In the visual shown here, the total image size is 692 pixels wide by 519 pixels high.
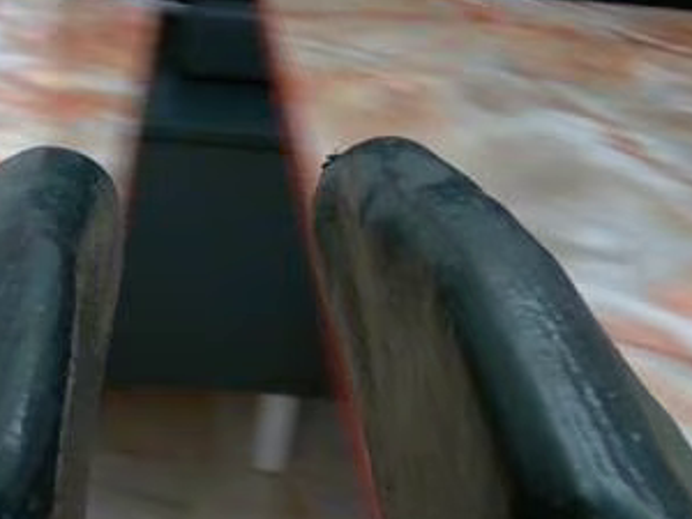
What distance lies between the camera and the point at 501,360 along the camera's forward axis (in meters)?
0.065

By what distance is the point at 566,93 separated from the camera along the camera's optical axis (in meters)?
0.695

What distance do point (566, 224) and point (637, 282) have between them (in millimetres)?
58

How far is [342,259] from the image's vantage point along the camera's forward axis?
0.313 feet

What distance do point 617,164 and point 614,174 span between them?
0.059ft

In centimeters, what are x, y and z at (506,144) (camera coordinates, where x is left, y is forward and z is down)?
(-8.7, 55.5, -6.5)

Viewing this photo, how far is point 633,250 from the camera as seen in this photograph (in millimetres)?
442

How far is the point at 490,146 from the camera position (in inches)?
21.51

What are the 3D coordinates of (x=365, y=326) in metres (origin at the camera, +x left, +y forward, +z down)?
(-0.001, 0.088, 0.006)

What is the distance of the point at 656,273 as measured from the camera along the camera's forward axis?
422mm

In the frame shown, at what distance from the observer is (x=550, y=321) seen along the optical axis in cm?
6.8

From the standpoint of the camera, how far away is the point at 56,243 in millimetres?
70

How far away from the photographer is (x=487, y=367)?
0.065m

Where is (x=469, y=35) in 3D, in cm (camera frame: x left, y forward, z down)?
(-10.2, 86.0, -19.6)
